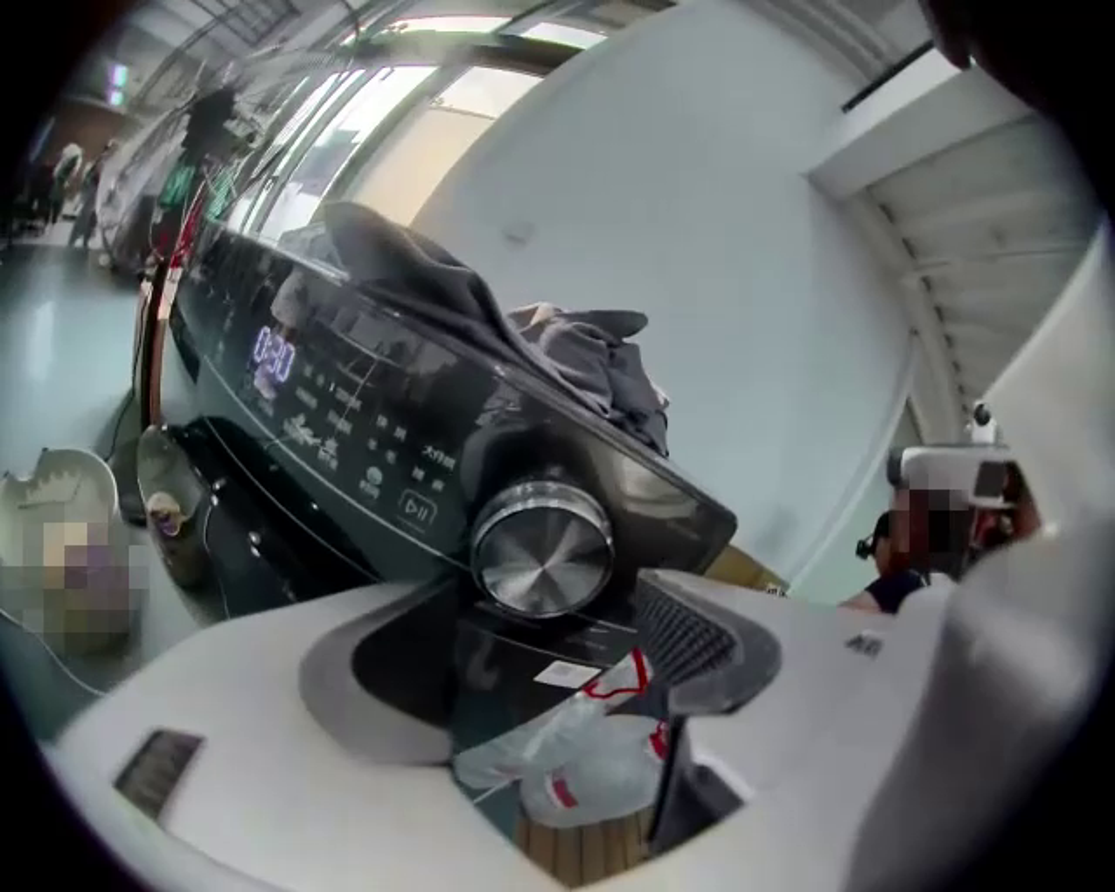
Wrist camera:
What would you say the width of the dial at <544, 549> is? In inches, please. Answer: The dial at <544, 549>: about 2.3 inches.
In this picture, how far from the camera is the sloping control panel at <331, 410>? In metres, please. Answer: Its depth is about 0.104 metres.
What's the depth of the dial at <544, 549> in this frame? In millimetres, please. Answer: The camera is 102 millimetres from the dial at <544, 549>.
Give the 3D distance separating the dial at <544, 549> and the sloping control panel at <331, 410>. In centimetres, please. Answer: Straight line: 11.8 centimetres.
